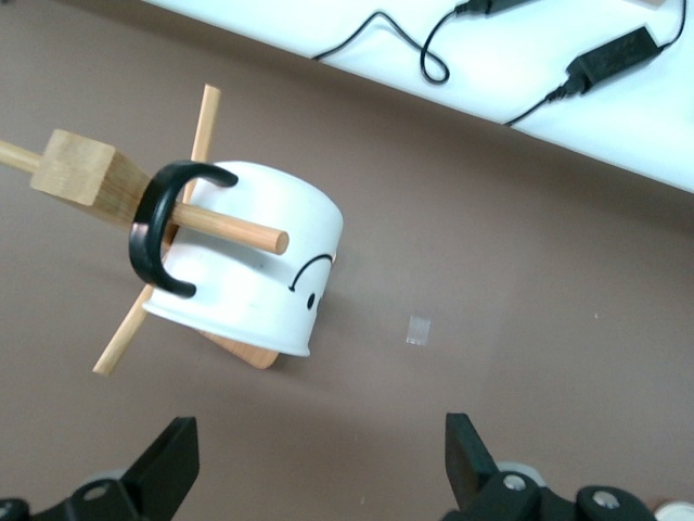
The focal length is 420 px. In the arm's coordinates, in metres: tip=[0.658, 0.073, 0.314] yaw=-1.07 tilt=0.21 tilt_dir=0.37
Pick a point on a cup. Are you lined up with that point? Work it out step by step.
Cup: pixel (254, 266)
Going straight down, the gripper lands at: (335, 353)
Error right in the picture ≈ -0.035 m
Error up in the picture ≈ 0.067 m
Picture right, in the arm's axes = (cos(yaw), sin(yaw)) = (cos(-1.07), sin(-1.07)) = (0.480, -0.877)
Picture up, in the arm's axes = (-sin(yaw), cos(yaw)) = (0.877, 0.480)
Move = error right · picture right + error up · picture up = -0.035 · (0.480, -0.877) + 0.067 · (0.877, 0.480) = (0.042, 0.063) m
Goal = tip + move = (0.658, 0.073) + (0.042, 0.063) = (0.700, 0.136) m
Distance to move = √(0.042² + 0.063²) = 0.076 m
Lined up (within 0.02 m)? 0.076 ≥ 0.02, so no
